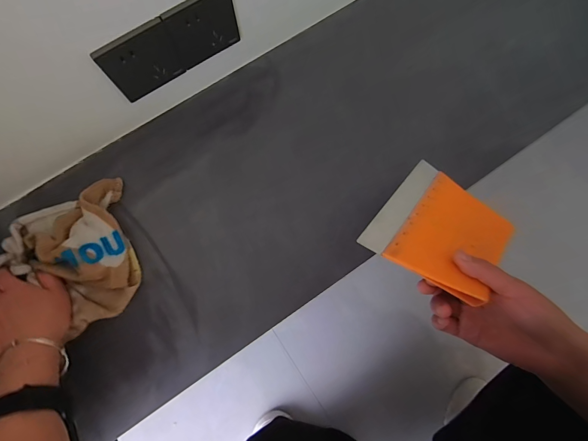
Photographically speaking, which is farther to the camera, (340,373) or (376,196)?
(340,373)

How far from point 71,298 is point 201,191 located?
21.3 cm

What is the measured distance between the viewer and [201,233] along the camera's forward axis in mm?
446

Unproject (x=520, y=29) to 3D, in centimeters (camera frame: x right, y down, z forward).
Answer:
(46.2, -39.0, 65.5)

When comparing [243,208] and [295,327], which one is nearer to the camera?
[243,208]

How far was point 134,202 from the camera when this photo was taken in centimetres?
45.5

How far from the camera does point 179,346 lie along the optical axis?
0.42 meters

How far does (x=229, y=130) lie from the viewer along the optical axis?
0.48 m

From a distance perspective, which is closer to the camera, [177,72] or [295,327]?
[177,72]

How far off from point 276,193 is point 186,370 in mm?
265

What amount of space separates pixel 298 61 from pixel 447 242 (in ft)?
1.13

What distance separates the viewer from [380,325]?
2.248 feet

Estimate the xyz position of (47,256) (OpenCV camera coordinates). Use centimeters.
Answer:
(-31.3, 4.6, 40.7)

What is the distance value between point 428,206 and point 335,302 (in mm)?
409

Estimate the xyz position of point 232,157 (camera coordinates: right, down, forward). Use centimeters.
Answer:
(-9.1, -9.3, 47.4)

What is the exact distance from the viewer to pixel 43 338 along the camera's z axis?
13.61 inches

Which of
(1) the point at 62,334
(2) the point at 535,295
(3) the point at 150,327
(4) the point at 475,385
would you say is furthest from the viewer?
(4) the point at 475,385

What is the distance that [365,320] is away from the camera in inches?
27.19

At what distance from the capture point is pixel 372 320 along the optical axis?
68.8 centimetres

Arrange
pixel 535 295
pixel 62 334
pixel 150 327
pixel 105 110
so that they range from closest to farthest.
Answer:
pixel 535 295 → pixel 62 334 → pixel 150 327 → pixel 105 110

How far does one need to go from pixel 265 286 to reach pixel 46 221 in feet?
1.05

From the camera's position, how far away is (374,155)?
0.46m

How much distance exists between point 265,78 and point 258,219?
222 millimetres
